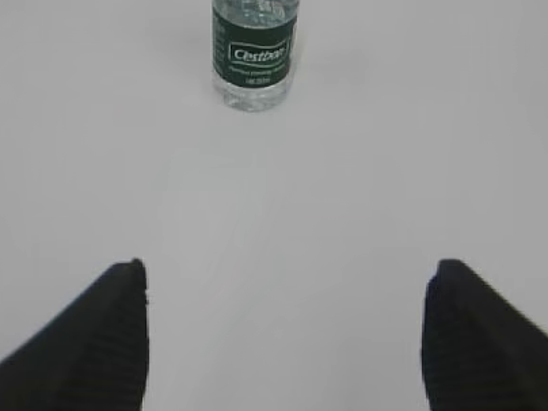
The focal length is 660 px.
What's the distance between the spot at column 174, row 79 and the spot at column 90, row 137 (centimeters)? About 8.2 centimetres apart.
What's the distance from my viewpoint to the spot at column 90, row 137 (centimeters)? It's roughly 46.0 centimetres from the lens.
how far apart the spot at column 369, row 40 and the spot at column 90, row 259
[centimeters] That's roughly 29.0 centimetres.
Which one is less deep in the scene, the spot at column 90, row 259 or the spot at column 369, row 40? The spot at column 90, row 259.
I want to know how far the spot at column 514, row 182 is from the camera. [centimeters] The spot at column 514, row 182 sits about 45.9 centimetres away.
does the spot at column 7, row 10 exceed 100 centimetres in distance from the camera
Answer yes or no. no
How far away does the spot at column 547, row 304 sit from the point where this was shot (centimeters)? Looks like 40.3 centimetres.
depth of the spot at column 174, row 79
[centimeters] 50.1 centimetres.
